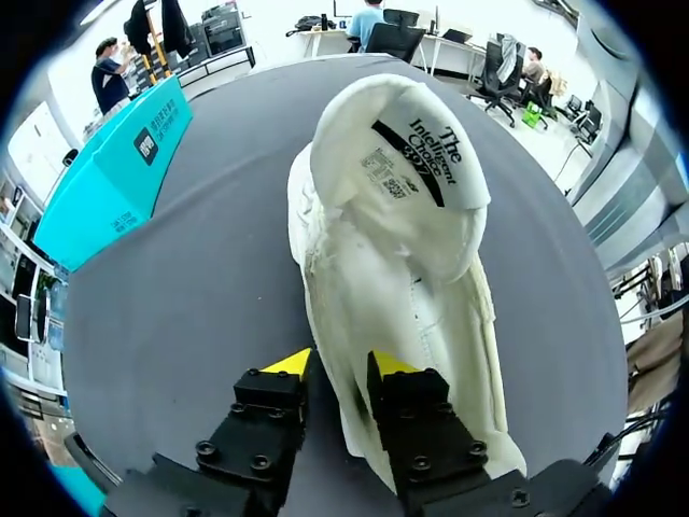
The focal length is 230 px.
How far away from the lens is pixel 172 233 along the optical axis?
0.724ft

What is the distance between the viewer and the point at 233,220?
222mm

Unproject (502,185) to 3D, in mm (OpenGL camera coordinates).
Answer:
(218, 107, -241)

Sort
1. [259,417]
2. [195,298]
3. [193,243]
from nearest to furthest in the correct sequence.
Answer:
[259,417] → [195,298] → [193,243]

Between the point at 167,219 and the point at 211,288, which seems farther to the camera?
the point at 167,219

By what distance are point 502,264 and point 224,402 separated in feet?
0.952

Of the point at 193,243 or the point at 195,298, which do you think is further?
the point at 193,243

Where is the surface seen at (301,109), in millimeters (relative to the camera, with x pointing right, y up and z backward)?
(-72, 272, -329)

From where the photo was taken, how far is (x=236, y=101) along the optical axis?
0.382 meters

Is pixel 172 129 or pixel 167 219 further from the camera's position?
pixel 172 129

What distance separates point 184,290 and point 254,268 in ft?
0.272

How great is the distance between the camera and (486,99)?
1.870 meters

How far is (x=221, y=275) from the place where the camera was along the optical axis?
195 mm

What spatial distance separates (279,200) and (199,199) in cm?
11.6

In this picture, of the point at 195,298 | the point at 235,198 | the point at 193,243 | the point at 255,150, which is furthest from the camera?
the point at 255,150

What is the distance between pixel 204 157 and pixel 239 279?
239mm

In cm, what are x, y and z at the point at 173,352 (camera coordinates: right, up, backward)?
(-16.1, -8.5, -16.1)

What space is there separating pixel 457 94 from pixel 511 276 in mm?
482

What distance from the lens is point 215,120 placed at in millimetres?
346

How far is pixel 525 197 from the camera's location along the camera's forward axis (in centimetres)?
23.4

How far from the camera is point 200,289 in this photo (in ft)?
0.620

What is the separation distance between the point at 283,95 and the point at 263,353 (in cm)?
47.7

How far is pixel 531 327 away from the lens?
16.1 cm
